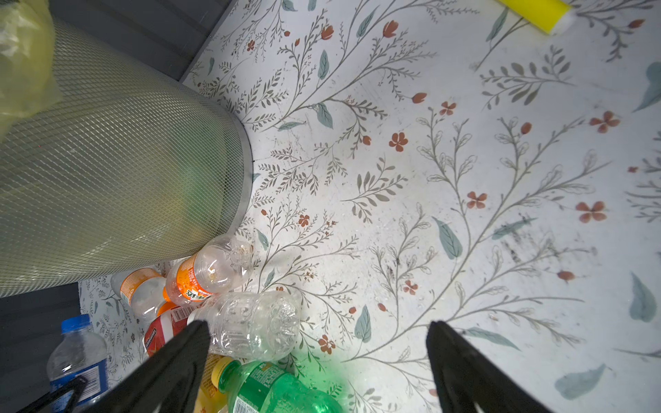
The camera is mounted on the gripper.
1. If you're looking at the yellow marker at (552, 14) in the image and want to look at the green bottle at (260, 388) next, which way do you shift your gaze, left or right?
Left
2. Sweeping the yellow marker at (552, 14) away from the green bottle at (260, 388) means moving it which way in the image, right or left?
Right
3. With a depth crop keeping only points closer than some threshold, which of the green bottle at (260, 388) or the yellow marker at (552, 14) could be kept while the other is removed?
The yellow marker
